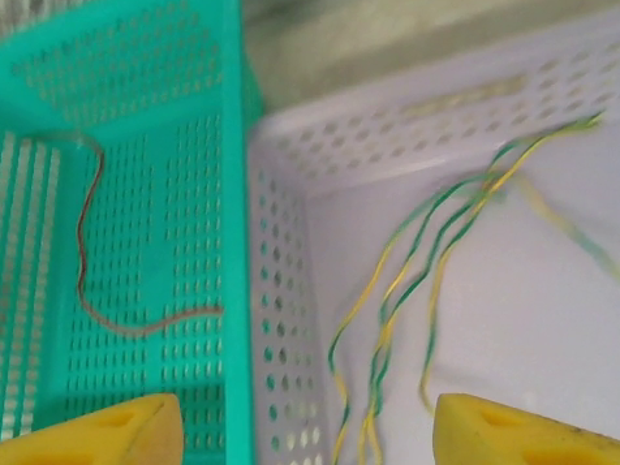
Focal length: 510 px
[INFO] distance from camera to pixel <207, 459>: 335 millimetres
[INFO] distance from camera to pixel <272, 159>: 315 millimetres
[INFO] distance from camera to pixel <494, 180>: 318 millimetres
